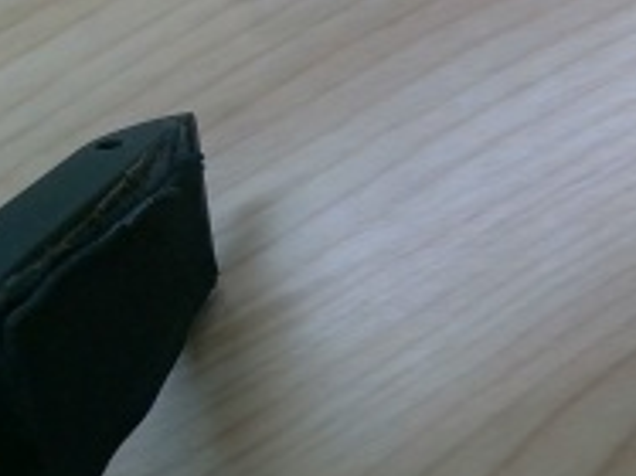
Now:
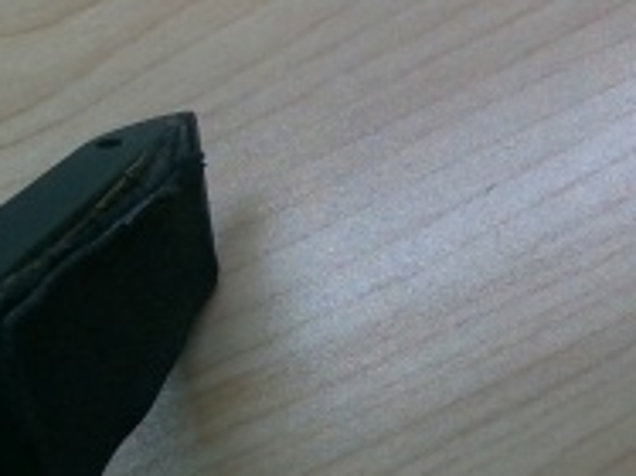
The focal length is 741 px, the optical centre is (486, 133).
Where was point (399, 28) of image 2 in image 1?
[101, 105]
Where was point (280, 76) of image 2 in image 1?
out of view
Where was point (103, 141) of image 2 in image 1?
on the gripper
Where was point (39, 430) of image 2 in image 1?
on the gripper
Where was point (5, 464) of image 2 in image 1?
on the gripper
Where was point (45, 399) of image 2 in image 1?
on the gripper
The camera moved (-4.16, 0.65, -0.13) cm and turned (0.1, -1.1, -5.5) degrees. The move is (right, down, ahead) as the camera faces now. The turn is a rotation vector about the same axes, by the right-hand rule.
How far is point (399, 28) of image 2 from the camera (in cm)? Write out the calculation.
Match in image 1: (101, 105)
Lens distortion: small
Without the rotation = (101, 105) rotated by (-0.1, 1.1, 5.5) degrees = (123, 71)
Parallax in x = 123 - 399 = -276 px
Pixels from centre = 123 - 486 = -363 px
Depth = (focal length * move right - pixels from centre * move ahead) / parallax = (741 * (-4.16) - (-363) * (-0.13)) / (-276) = (-3082.56 - 47.19) / (-276) = -3129.75 / (-276) = 11.3 cm
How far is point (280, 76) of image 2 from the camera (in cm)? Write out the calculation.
Match in image 1: out of view, so can't triangulate
Depth by eye ≈ 10.9 cm
